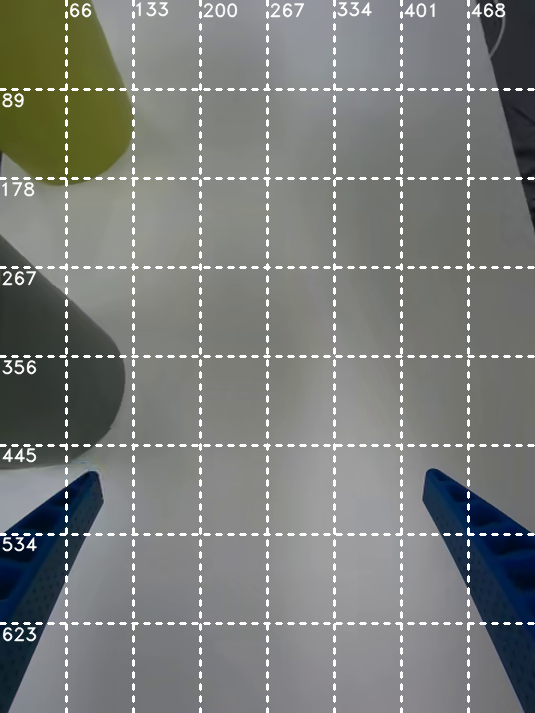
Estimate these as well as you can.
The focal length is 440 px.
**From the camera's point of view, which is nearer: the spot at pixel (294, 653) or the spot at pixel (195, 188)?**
The spot at pixel (294, 653).

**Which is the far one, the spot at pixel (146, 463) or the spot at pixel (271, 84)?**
The spot at pixel (271, 84).

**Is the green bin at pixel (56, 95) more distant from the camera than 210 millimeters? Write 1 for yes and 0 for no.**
1

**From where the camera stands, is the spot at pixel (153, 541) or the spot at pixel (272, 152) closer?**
The spot at pixel (153, 541).

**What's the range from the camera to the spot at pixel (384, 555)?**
387 millimeters.

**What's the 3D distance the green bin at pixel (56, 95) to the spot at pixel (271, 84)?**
258 millimeters.

